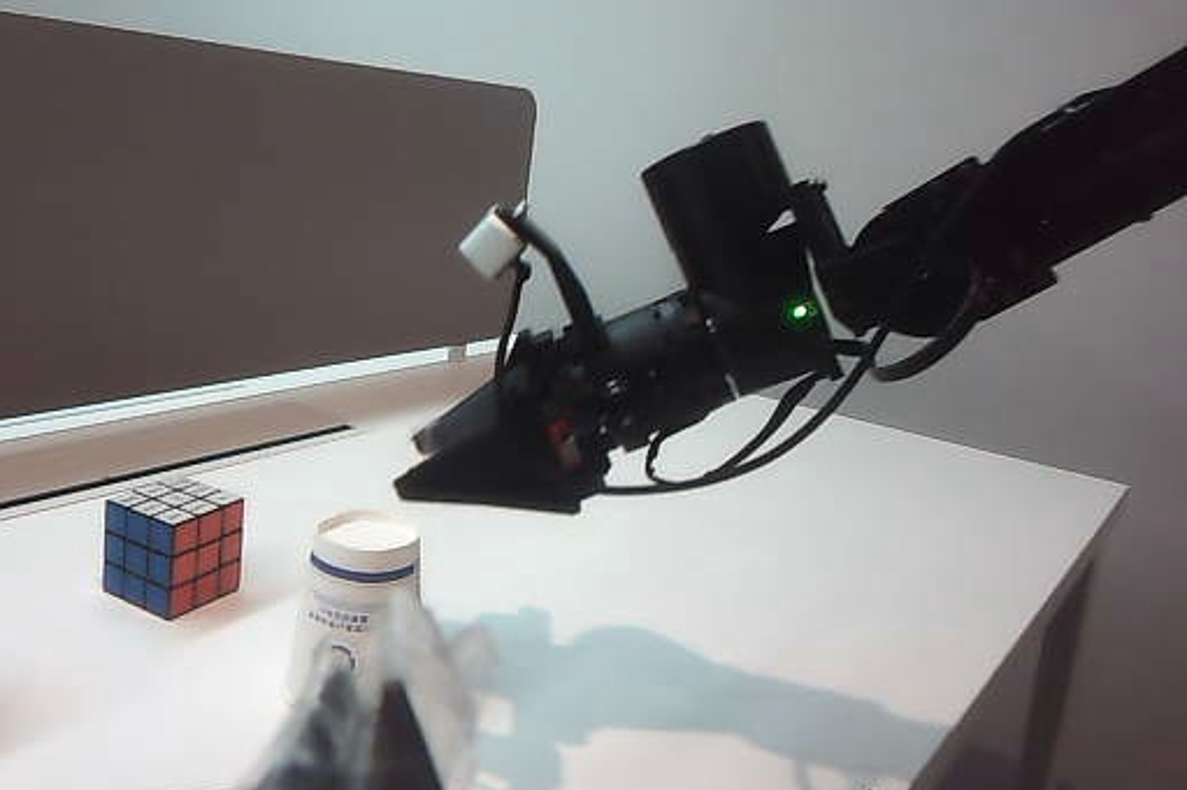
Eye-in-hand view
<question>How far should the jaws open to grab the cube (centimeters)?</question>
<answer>About 7.8 cm across.</answer>
